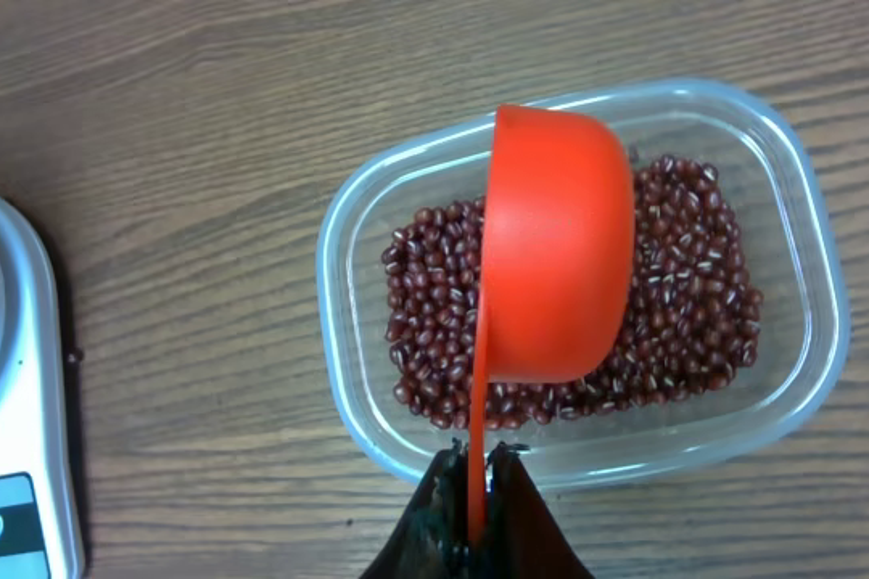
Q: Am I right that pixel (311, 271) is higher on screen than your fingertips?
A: Yes.
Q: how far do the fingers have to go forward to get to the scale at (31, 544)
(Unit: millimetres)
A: 102 millimeters.
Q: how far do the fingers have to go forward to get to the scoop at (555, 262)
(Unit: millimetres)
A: 31 millimeters.
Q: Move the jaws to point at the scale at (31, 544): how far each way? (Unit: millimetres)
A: Left by 221 millimeters, then down by 145 millimeters.
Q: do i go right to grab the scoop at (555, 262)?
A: Yes.
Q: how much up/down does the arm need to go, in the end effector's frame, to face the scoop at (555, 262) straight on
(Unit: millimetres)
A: Up by 30 millimeters.
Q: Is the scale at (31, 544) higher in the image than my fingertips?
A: No.
